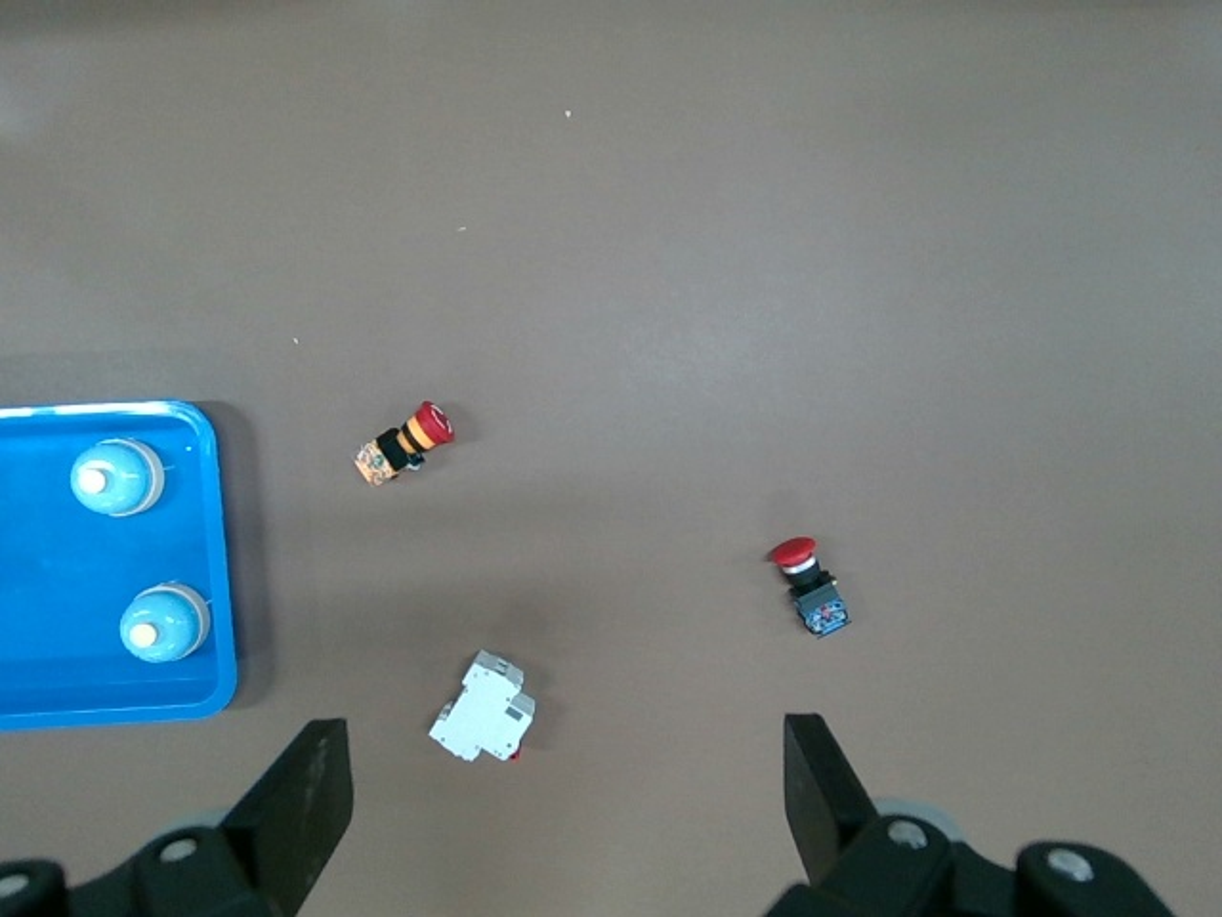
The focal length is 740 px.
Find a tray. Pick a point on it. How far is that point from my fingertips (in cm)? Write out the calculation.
Where the fingertips would meet: pixel (566, 730), depth: about 16.4 cm
Tray: pixel (73, 564), depth: about 62.6 cm
Forward = object depth - fingertip depth = 62.6 - 16.4 = 46.2 cm
Right of the fingertips: about -45.3 cm
Down from the fingertips: about 2.8 cm
Distance = sqrt(forward^2 + right^2 + down^2) = sqrt(46.2^2 + (-45.3)^2 + 2.8^2) = 64.8 cm
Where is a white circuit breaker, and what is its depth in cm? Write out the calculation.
Position in the image: (489, 717)
Edge pixels: (462, 757), (518, 669)
Size in pixels = sqrt((518 - 462)^2 + (757 - 669)^2) = 104 px
Real size: about 8.4 cm
Distance = focal length * real size / size in pixels = 740 * 8.4 / 104 = 59.8 cm
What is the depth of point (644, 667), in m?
0.640
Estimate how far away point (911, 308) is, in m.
0.618
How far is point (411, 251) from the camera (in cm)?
61.0
